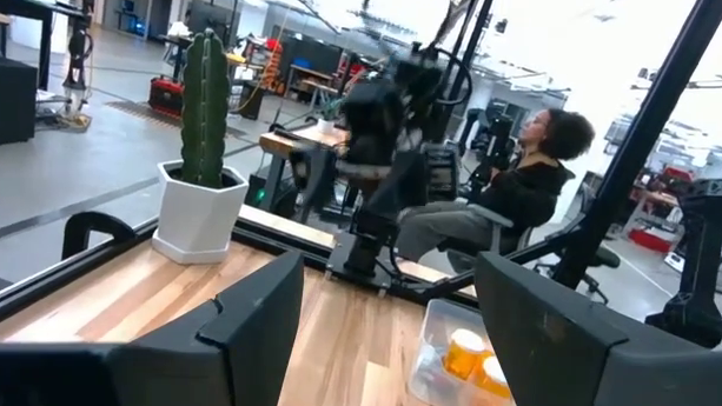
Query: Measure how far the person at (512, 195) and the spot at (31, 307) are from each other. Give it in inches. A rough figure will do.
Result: roughly 68 in
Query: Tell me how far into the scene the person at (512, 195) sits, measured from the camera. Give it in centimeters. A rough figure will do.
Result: Approximately 178 cm.
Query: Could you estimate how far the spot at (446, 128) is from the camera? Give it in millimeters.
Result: 430 mm.
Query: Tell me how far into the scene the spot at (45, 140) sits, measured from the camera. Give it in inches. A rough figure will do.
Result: Depth: 126 in.
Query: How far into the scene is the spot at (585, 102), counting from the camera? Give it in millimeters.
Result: Estimated at 4446 mm.
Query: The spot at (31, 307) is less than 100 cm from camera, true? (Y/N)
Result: Y
